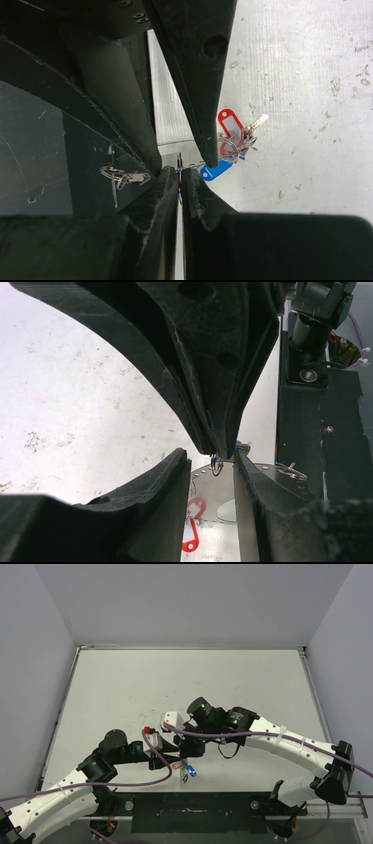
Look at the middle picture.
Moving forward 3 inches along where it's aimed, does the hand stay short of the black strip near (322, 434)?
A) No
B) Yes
B
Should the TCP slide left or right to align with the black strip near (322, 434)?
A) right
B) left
A
